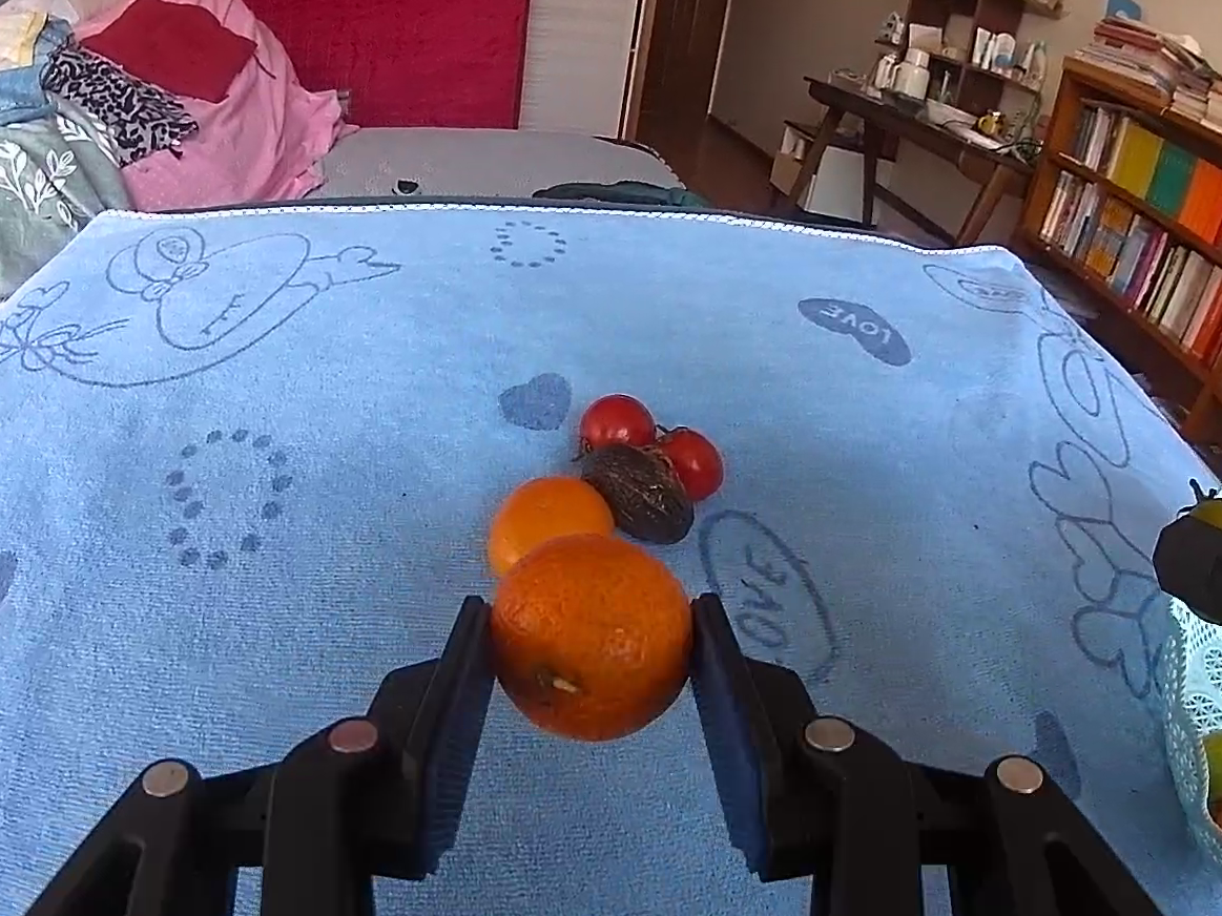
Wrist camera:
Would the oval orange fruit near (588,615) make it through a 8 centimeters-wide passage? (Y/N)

Y

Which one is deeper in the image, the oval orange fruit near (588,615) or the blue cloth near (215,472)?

The blue cloth

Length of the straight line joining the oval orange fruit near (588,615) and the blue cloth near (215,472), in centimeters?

17.5 centimeters

